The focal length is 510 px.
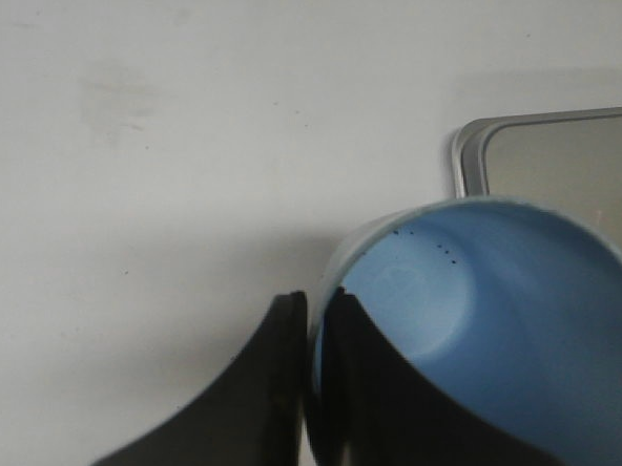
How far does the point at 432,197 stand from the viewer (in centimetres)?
31.2

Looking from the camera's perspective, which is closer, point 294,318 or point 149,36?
point 294,318

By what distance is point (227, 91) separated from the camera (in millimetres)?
288

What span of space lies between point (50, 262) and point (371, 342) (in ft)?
0.714

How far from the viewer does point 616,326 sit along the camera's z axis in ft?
0.468

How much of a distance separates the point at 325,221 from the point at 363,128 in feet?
0.200

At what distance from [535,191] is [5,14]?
296 mm

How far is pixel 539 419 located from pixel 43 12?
289 mm

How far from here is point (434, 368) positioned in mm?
182

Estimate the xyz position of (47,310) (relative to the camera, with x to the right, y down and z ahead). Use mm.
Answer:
(-130, 38, 260)

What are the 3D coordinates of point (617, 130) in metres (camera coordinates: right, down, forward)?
(0.179, -0.060, 0.300)

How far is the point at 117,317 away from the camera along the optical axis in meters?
0.268

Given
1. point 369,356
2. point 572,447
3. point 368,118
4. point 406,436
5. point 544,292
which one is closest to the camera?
point 406,436

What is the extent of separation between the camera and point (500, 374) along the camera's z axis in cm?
16.6

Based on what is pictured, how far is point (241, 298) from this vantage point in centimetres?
28.3

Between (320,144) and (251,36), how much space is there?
73mm

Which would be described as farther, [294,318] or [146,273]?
[146,273]

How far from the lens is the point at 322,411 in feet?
0.351

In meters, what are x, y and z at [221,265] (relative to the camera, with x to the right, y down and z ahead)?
(-0.049, 0.017, 0.282)

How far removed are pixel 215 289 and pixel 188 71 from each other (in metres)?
0.121

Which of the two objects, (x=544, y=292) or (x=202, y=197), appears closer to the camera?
(x=544, y=292)

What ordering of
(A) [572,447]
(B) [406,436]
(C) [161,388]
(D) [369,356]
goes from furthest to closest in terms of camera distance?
(C) [161,388] > (A) [572,447] > (D) [369,356] > (B) [406,436]

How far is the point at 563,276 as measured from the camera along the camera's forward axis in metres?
0.159
